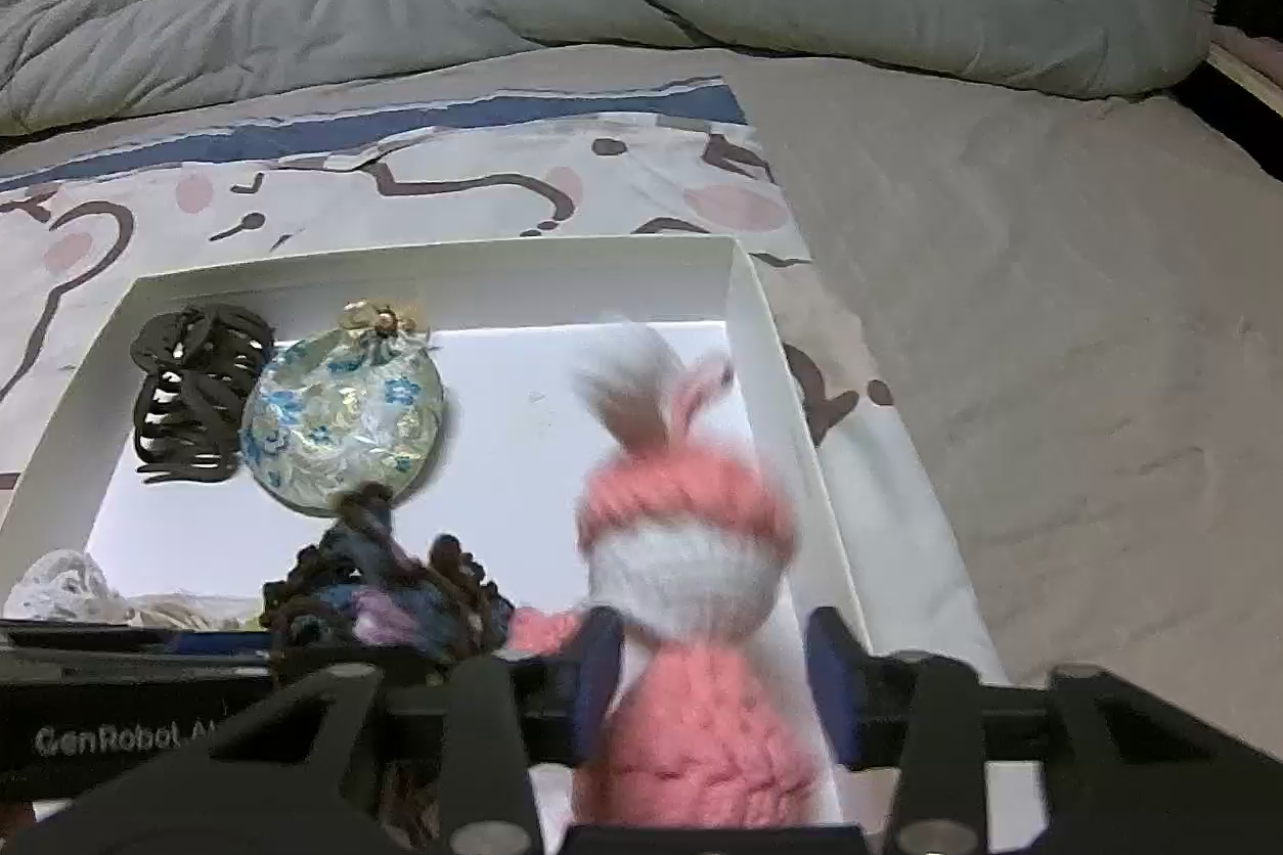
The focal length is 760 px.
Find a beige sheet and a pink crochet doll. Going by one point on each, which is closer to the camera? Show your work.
Beige sheet: pixel (1212, 475), depth ≈ 37.1 cm
Pink crochet doll: pixel (683, 530), depth ≈ 13.0 cm
Compare the depths: 13.0 < 37.1
Closer to the camera: pink crochet doll
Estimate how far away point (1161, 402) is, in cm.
40.7
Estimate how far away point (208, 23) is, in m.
0.504
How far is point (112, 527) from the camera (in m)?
0.251
